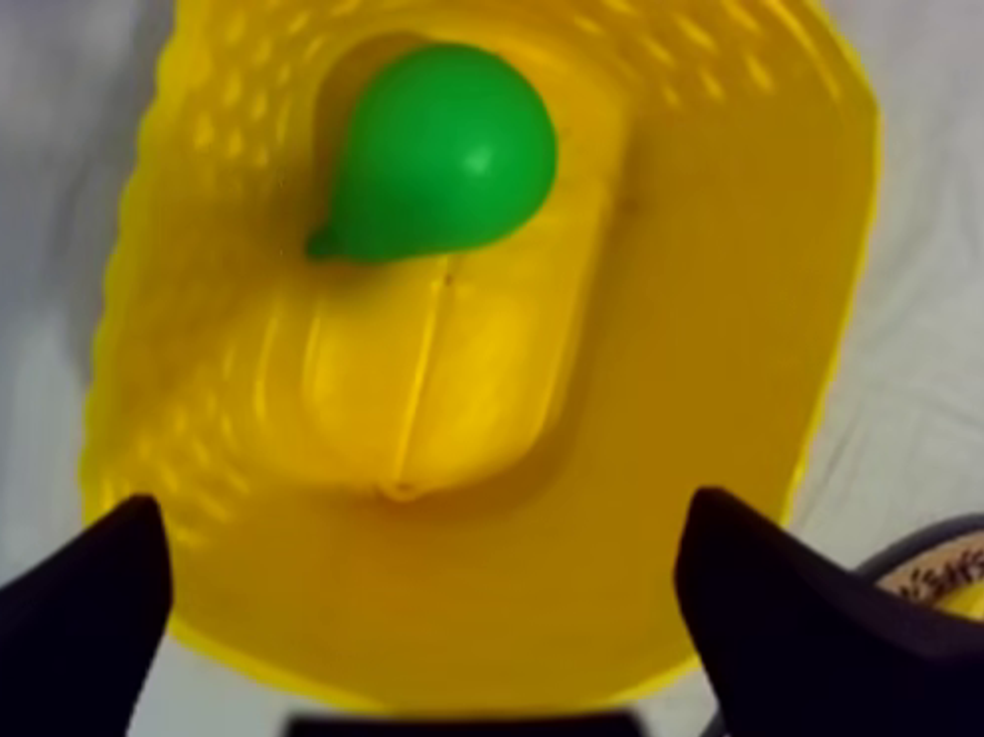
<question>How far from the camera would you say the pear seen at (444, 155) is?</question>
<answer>~0.210m</answer>
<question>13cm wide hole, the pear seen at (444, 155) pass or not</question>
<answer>yes</answer>
